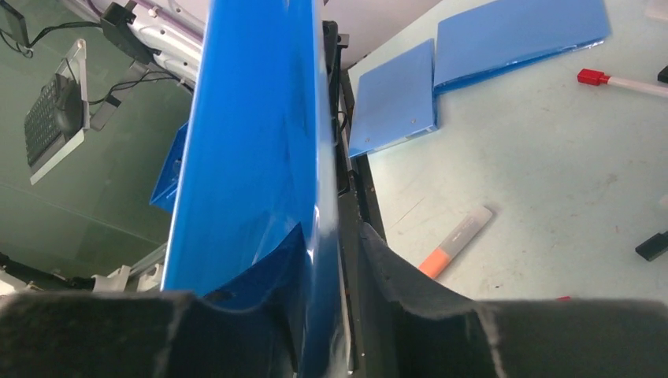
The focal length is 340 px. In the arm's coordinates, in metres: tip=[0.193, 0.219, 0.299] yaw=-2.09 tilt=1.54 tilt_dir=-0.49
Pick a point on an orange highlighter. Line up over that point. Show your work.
Orange highlighter: at (479, 216)
Going straight down, the gripper lands at: (511, 344)
Offset right in the picture ≈ 0.008 m, after correcting for the viewing angle (in raw pixels, the point is left of the landing spot)
Offset up in the picture ≈ 0.142 m
Picture right, in the arm's axes = (cos(yaw), sin(yaw)) = (cos(-2.09), sin(-2.09)) = (-0.496, -0.868)
Picture up, in the arm's axes = (-sin(yaw), cos(yaw)) = (0.868, -0.496)
Move = offset right × picture right + offset up × picture up = 0.008 × (-0.496, -0.868) + 0.142 × (0.868, -0.496) = (0.119, -0.077) m
Goal = tip + move = (0.193, 0.219) + (0.119, -0.077) = (0.312, 0.142) m
Length of the move = √(0.119² + (-0.077)²) = 0.142 m
Lined up already (within 0.02 m)? 0.142 ≥ 0.02, so no
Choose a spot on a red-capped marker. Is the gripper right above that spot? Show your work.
Red-capped marker: at (590, 76)
Going straight down, the gripper lands at: (511, 344)
Offset right in the picture ≈ 0.176 m
Offset up in the picture ≈ 0.270 m
Picture right, in the arm's axes = (cos(yaw), sin(yaw)) = (cos(-2.09), sin(-2.09)) = (-0.496, -0.868)
Picture up, in the arm's axes = (-sin(yaw), cos(yaw)) = (0.868, -0.496)
Move = offset right × picture right + offset up × picture up = 0.176 × (-0.496, -0.868) + 0.270 × (0.868, -0.496) = (0.147, -0.287) m
Goal = tip + move = (0.193, 0.219) + (0.147, -0.287) = (0.340, -0.068) m
Length of the move = √(0.147² + (-0.287)²) = 0.322 m
Lined up (within 0.02 m)? 0.322 ≥ 0.02, so no
